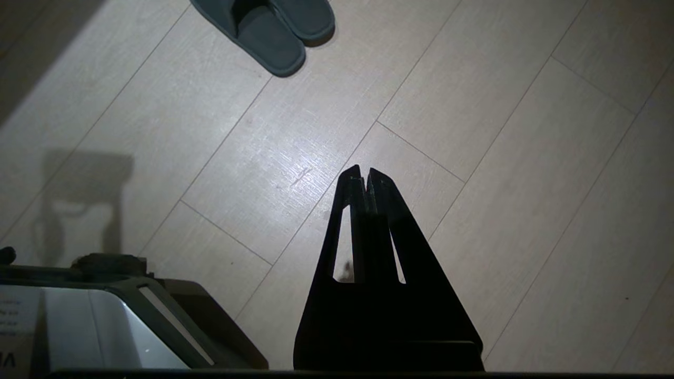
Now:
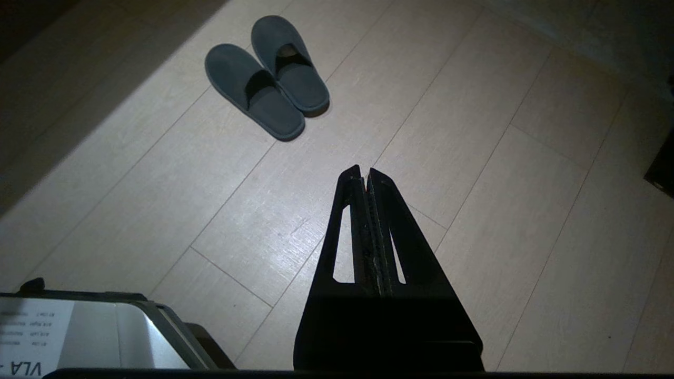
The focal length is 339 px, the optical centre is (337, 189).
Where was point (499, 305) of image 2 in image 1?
[514, 264]
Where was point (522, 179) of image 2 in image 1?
[557, 125]
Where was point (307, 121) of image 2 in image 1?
[308, 51]
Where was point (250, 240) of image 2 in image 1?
[246, 193]
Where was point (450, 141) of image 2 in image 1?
[477, 78]
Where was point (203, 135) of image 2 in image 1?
[185, 69]
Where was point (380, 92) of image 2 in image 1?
[397, 14]
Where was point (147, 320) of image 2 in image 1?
[126, 308]
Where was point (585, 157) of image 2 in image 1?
[635, 98]
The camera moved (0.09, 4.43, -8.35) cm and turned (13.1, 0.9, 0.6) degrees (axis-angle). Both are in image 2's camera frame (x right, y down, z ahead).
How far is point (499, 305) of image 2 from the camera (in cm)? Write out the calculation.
In image 1: (514, 264)
Lens distortion: small
Without the rotation = (514, 264) rotated by (-13.1, -0.9, -0.6) degrees = (523, 348)
Disparity in y = 348 - 305 = 43 px
Pixels from centre = 348 - 189 = 159 px
Depth = (focal length * move down - pixels from centre * move ahead) / disparity = (339 * 4.43 - 159 * (-8.35)) / 43 = (1501.77 - (-1327.65)) / 43 = 2829.42 / 43 = 65.8 cm
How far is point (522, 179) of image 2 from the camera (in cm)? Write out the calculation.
In image 1: (557, 125)
Lens distortion: small
Without the rotation = (557, 125) rotated by (-13.1, -0.9, -0.6) degrees = (546, 201)
Disparity in x = 546 - 522 = 24 px
Pixels from centre = 546 - 337 = 209 px
Depth = (focal length * move right - pixels from centre * move ahead) / disparity = (339 * 0.09 - 209 * (-8.35)) / 24 = (30.51 - (-1745.15)) / 24 = 1775.66 / 24 = 74.0 cm
